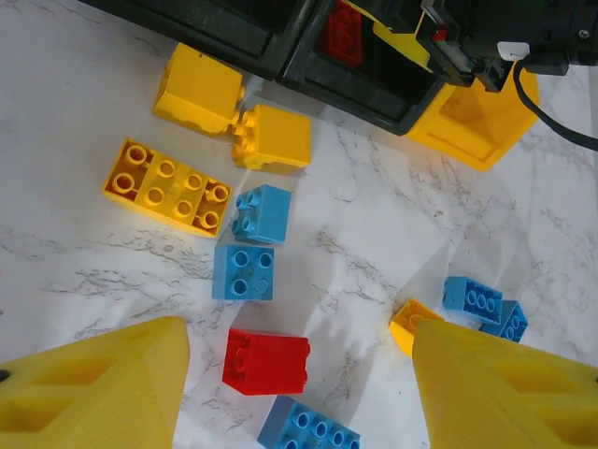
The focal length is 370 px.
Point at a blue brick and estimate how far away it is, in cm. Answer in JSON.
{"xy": [244, 268], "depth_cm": 21.5}
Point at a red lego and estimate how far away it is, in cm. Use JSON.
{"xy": [264, 362], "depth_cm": 20.2}
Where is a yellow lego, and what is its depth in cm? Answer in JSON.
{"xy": [148, 182], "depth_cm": 19.0}
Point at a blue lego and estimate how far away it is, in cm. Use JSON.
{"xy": [263, 220], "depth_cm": 21.2}
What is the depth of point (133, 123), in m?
0.208
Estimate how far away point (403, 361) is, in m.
0.305
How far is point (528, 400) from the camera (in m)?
0.058
